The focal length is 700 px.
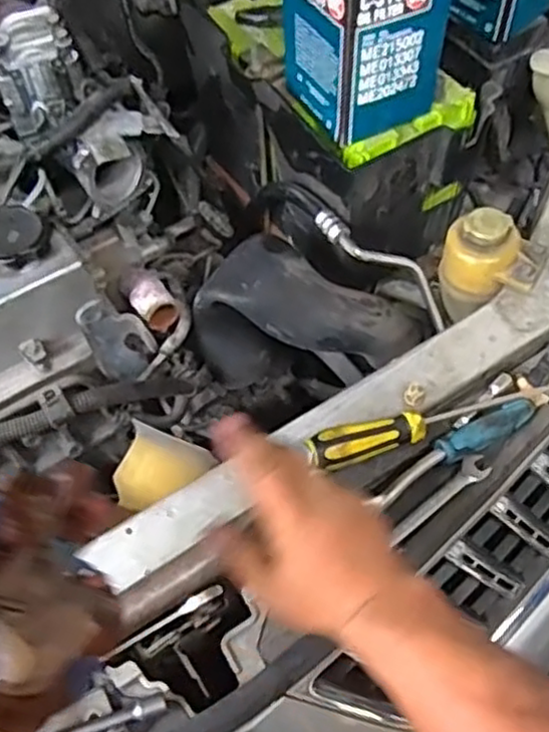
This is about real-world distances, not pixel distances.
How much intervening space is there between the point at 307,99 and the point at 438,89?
0.136 m

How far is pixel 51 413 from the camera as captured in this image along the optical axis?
0.636m

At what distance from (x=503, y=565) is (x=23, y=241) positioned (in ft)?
1.724

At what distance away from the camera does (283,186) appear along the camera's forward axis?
0.827 metres

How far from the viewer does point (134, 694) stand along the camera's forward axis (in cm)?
51.5

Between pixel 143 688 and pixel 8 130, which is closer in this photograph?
pixel 143 688

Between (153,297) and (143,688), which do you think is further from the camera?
(153,297)

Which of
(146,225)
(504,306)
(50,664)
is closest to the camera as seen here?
(50,664)

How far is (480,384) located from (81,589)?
40.6 cm

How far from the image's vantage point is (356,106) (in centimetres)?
69.9

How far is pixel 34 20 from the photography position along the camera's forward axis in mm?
820

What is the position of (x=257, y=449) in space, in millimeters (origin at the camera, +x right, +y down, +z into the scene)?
(-10, 53, 435)

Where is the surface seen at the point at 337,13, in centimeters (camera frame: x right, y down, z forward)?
(5.7, -29.2, 63.9)

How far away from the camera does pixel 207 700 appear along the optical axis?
509 mm

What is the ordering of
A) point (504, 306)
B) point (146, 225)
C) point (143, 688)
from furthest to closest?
point (146, 225), point (504, 306), point (143, 688)

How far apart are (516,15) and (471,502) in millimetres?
573

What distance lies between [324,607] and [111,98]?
568mm

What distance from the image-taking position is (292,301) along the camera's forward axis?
0.737 metres

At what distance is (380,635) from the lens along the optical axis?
0.390 meters

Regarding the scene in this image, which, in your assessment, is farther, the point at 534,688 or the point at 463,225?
the point at 463,225

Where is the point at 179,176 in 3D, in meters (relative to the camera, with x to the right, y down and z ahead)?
(-0.121, -0.244, 0.989)

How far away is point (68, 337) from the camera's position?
706 millimetres

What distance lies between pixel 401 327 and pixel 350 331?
6.9 centimetres
